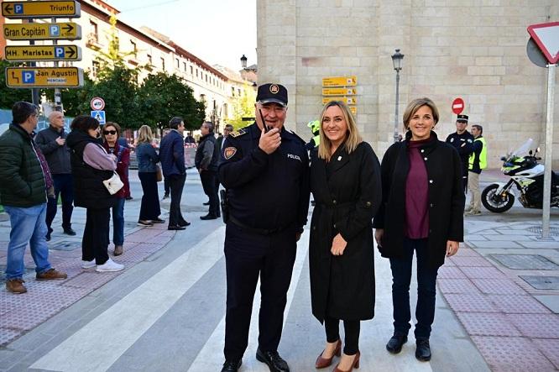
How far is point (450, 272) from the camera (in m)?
5.152
